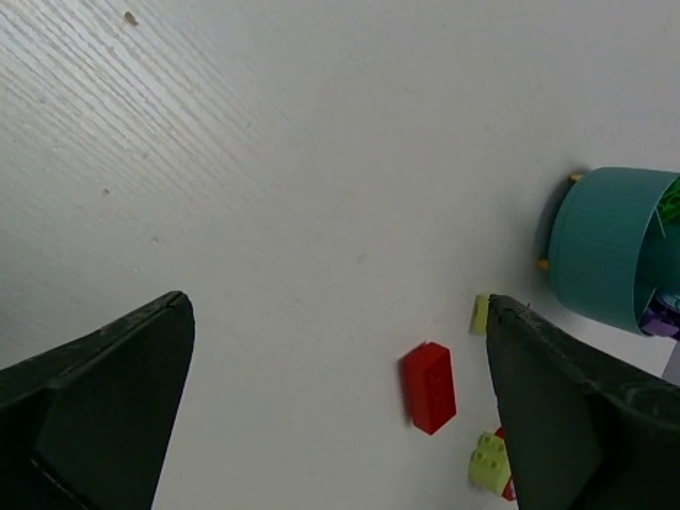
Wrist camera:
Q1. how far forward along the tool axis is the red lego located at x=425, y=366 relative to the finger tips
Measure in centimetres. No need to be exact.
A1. approximately 11 cm

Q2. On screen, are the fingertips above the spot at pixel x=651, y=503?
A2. yes

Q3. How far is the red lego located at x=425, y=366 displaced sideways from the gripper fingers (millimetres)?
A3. right 54 mm

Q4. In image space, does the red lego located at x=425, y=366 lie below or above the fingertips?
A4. below

